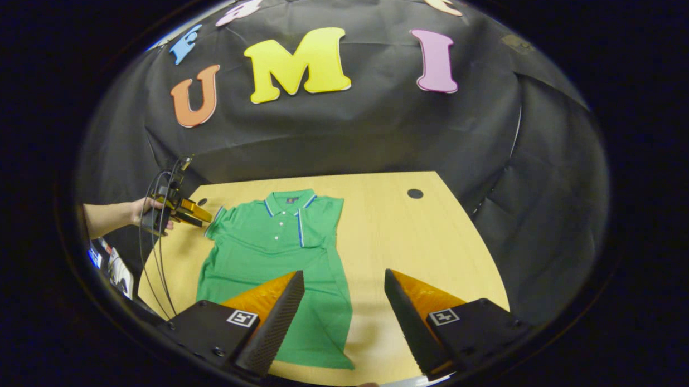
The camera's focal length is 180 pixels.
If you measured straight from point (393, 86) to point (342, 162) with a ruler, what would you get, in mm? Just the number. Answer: 365
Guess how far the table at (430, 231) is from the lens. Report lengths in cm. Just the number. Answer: 41.3
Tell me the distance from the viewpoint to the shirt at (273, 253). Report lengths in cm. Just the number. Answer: 39.0
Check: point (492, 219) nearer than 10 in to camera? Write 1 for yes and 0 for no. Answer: 0
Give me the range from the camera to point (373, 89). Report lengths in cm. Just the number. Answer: 46.9
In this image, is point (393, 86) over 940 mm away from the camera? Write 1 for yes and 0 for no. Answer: 0
